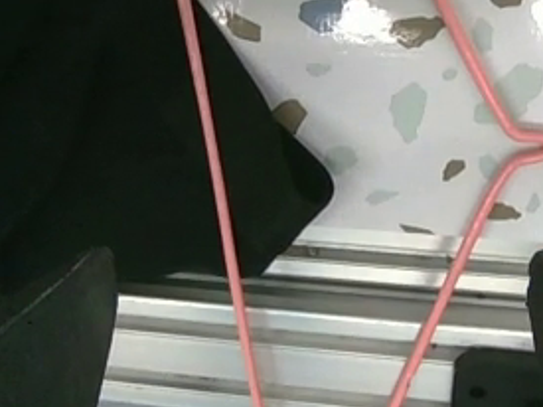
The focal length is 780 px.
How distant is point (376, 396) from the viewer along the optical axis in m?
0.337

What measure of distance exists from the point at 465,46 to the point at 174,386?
0.656ft

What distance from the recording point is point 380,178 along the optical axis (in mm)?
292

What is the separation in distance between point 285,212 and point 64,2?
0.106 metres

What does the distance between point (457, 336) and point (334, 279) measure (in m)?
0.055

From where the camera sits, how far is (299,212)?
0.283 metres

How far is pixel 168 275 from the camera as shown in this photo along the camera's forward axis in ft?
1.084

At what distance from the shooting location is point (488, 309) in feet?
1.022

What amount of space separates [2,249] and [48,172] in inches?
1.85

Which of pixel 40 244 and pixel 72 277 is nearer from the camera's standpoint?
pixel 72 277

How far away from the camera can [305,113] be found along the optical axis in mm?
286

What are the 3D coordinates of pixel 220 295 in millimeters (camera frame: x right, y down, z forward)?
(-21, 39, 335)

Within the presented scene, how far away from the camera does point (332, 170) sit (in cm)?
29.4

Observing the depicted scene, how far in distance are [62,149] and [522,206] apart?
0.561 ft

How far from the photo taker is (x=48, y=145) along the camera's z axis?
0.942 ft

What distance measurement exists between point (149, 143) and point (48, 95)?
4.1cm

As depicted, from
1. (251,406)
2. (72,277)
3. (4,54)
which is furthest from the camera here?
(251,406)

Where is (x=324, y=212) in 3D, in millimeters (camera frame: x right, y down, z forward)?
(21, 3, 303)

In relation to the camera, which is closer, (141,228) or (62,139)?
(62,139)

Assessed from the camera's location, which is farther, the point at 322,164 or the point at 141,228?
the point at 141,228

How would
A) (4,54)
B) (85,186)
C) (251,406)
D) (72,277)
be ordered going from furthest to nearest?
(251,406) → (85,186) → (4,54) → (72,277)

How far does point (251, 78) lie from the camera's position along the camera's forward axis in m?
0.279

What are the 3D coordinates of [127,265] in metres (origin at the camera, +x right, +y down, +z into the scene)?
(-0.059, 0.025, 0.325)
